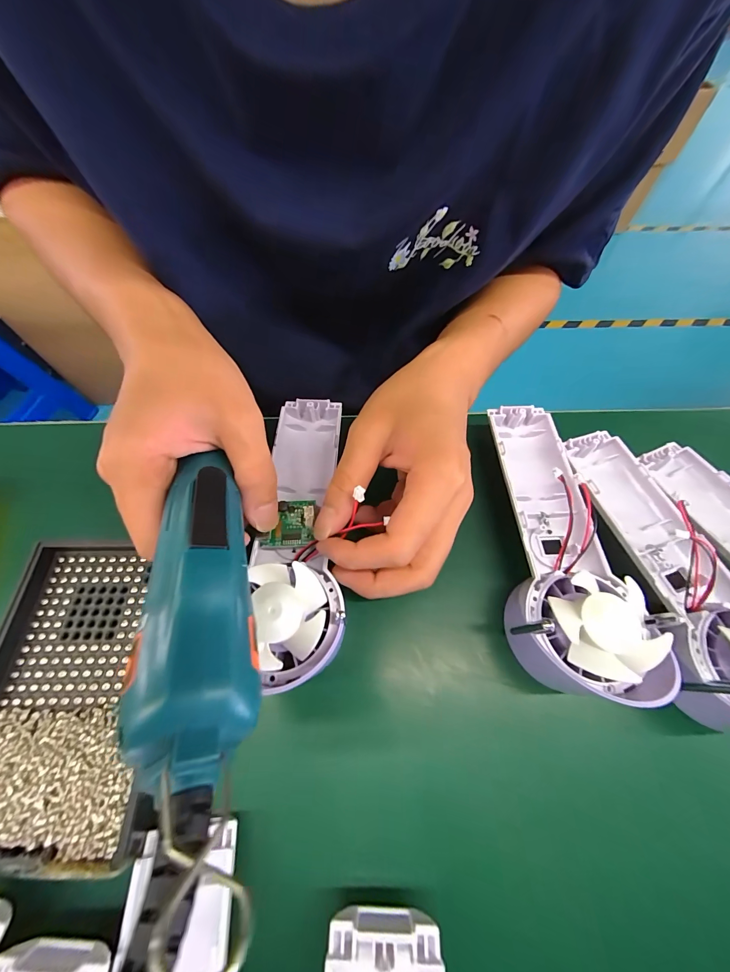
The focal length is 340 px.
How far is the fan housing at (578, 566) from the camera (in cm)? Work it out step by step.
Endpoints: (489, 410), (654, 709)
Actual span ≈ 20.2 cm
Apparent span = √((654 - 489)² + (709 - 410)²) = 342 px
Depth = focal length · actual span / apparent span = 340 · 20.2 / 342 = 20.1 cm
